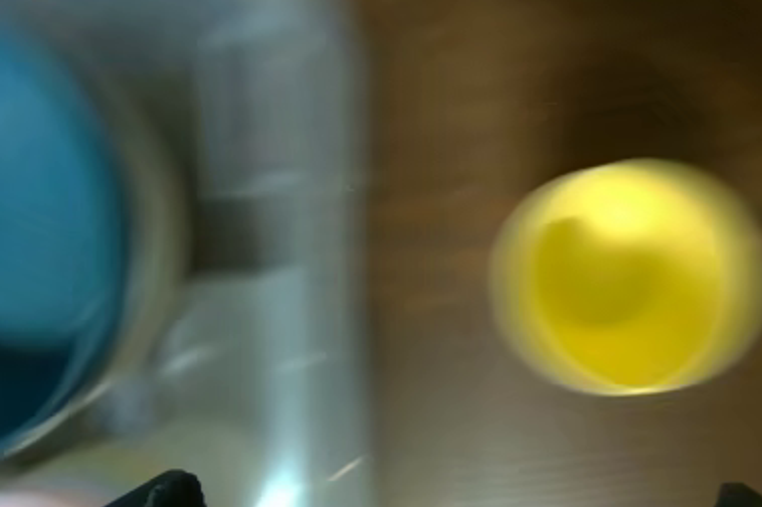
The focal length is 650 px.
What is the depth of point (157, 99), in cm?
30.8
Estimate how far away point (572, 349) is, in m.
0.223
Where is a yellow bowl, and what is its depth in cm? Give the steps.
Pixel: (630, 272)
Edge pixels: (604, 168), (654, 392)
Size in pixels = sqrt((654 - 604)**2 + (392 - 168)**2) = 230 px
Real size ~ 7.6 cm
Distance = focal length * real size / size in pixels = 650 * 7.6 / 230 = 21.5 cm
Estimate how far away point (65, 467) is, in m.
0.324
